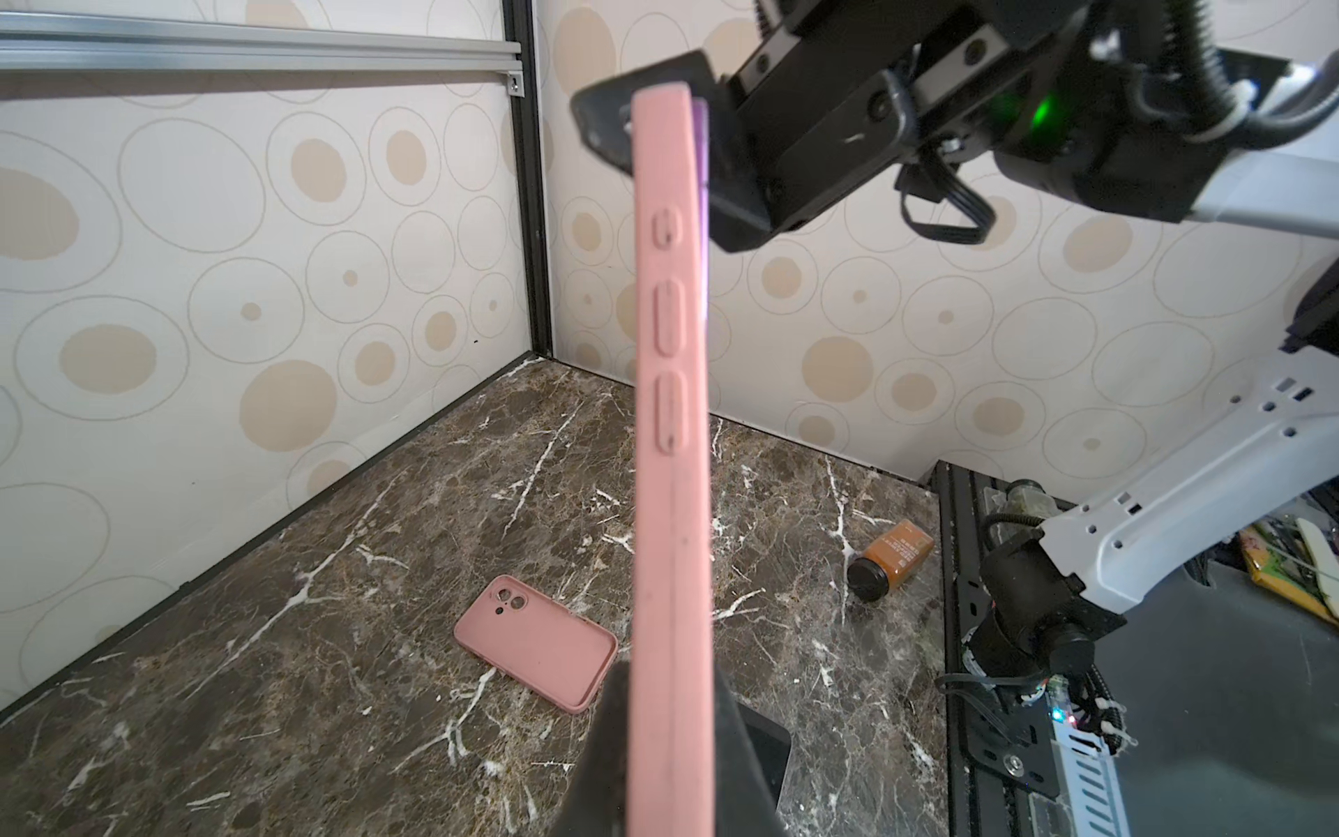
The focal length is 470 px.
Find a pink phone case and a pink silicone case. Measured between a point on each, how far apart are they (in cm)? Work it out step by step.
Pink phone case: pixel (532, 637), depth: about 45.7 cm
Pink silicone case: pixel (671, 745), depth: about 5.9 cm
Offset in the image plane: about 20.7 cm
Depth offset = 45.7 - 5.9 = 39.8 cm
Total distance = sqrt(offset in the image plane^2 + depth offset^2) = sqrt(20.7^2 + 39.8^2) = 44.9 cm
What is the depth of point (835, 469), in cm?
68.1
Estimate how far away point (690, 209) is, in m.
0.076
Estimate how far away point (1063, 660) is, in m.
0.373
